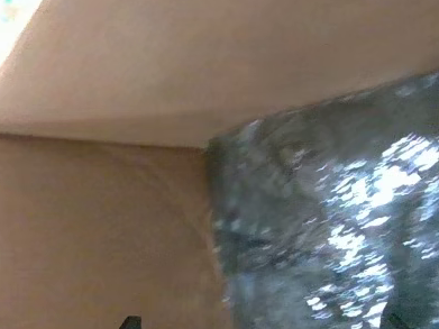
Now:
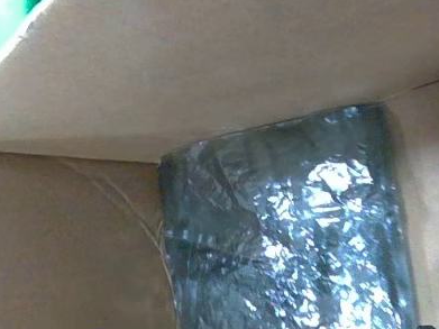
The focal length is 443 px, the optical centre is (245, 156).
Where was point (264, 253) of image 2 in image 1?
[329, 244]
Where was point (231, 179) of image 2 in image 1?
[289, 162]
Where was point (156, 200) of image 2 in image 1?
[203, 188]
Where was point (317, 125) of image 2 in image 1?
[390, 97]
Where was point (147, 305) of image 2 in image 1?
[196, 303]
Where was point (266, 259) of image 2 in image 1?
[332, 252]
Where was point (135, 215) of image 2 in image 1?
[181, 204]
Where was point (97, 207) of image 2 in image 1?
[140, 195]
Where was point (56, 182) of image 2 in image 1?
[97, 169]
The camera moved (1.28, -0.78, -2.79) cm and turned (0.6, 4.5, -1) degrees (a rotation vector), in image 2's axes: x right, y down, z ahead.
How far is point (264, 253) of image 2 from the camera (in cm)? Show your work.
Match in image 1: (329, 244)
Lens distortion: small
Corrected for the turn = (329, 244) rotated by (-0.6, -4.5, 1) degrees = (292, 249)
Disparity in x = 292 - 264 = 28 px
Pixels from centre = 292 - 245 = 47 px
Depth = (focal length * move right - pixels from centre * move ahead) / disparity = (443 * 1.28 - 47 * (-2.79)) / 28 = (567.04 - (-131.13)) / 28 = 698.17 / 28 = 24.9 cm
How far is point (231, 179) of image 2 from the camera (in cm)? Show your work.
Match in image 1: (289, 162)
Lens distortion: small
Corrected for the turn = (289, 162) rotated by (-0.6, -4.5, 1) degrees = (254, 167)
Disparity in x = 254 - 231 = 23 px
Pixels from centre = 254 - 245 = 9 px
Depth = (focal length * move right - pixels from centre * move ahead) / disparity = (443 * 1.28 - 9 * (-2.79)) / 23 = (567.04 - (-25.11)) / 23 = 592.15 / 23 = 25.7 cm
